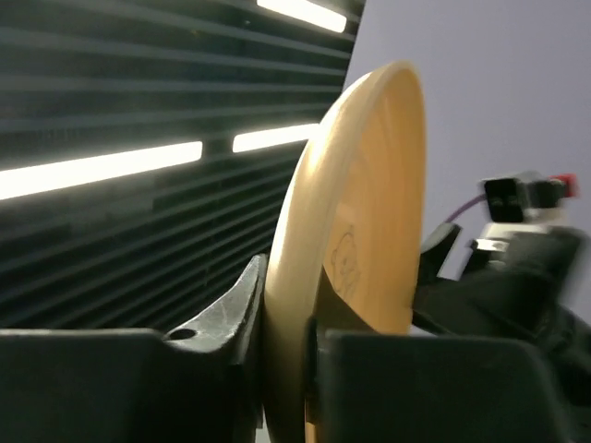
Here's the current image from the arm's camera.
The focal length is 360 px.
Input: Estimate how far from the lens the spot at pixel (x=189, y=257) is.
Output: Somewhere near 308.6 cm.
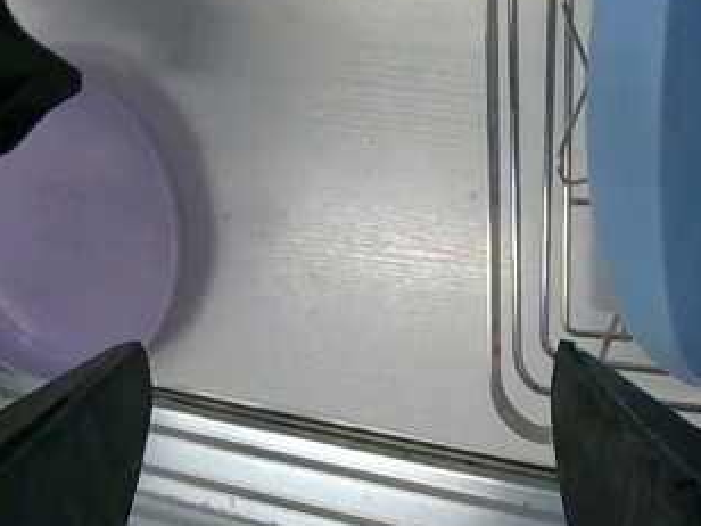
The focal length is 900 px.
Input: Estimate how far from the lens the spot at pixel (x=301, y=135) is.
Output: Somewhere near 48.4 cm.
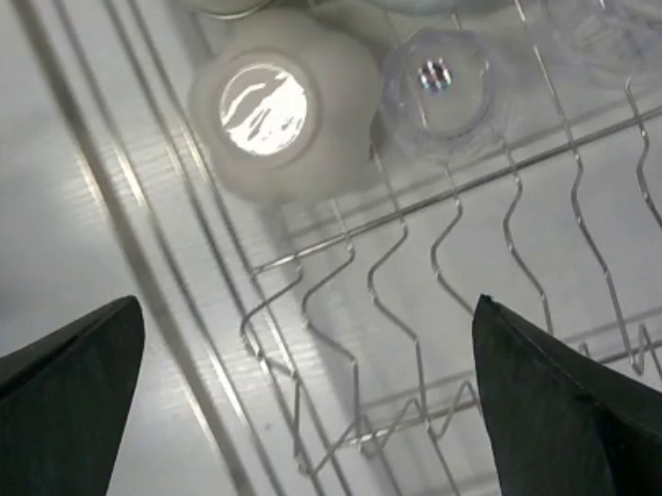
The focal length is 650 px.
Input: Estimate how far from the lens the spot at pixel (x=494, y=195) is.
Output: Somewhere near 34.3 cm.
